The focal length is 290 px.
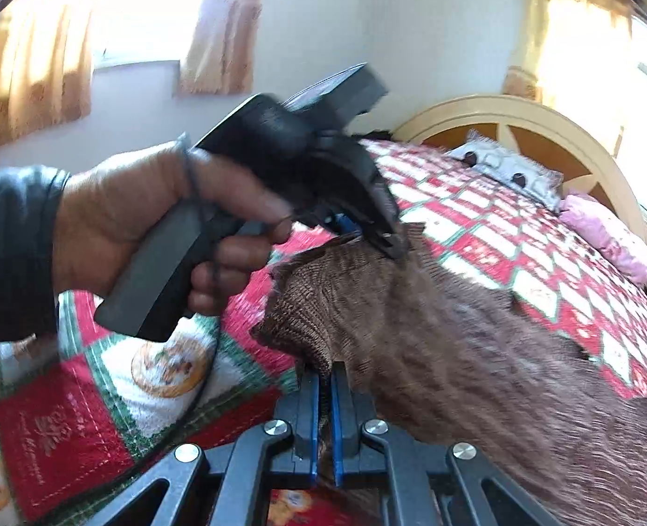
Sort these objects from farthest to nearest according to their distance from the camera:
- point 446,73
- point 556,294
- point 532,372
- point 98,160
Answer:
point 446,73
point 98,160
point 556,294
point 532,372

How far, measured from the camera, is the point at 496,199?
0.73 m

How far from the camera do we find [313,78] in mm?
1578

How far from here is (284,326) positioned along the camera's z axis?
5.02 inches

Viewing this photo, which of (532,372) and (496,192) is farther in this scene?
(496,192)

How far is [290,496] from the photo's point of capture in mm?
102

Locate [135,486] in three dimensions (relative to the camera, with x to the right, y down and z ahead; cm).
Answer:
(-4.7, 5.4, 4.3)

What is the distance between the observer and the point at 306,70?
1.51 metres

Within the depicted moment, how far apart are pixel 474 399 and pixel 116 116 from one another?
4.925 ft

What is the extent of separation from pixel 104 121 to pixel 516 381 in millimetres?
1527

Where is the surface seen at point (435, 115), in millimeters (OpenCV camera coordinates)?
(702, -953, 1558)

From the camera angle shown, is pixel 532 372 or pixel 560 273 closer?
pixel 532 372

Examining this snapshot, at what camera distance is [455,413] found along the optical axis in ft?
0.47

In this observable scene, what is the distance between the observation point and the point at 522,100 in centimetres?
114.1

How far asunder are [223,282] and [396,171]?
0.60m

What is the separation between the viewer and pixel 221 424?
0.405 feet

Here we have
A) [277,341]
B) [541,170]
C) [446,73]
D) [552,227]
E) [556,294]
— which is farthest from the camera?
[446,73]

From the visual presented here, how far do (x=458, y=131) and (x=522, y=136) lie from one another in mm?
406

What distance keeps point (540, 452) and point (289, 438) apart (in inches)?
6.56

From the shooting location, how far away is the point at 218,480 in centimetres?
5.8

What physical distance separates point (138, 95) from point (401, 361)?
146.4 cm

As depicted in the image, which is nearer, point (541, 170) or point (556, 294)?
point (556, 294)

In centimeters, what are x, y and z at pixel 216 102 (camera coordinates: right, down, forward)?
(-54.8, -85.2, 125.7)
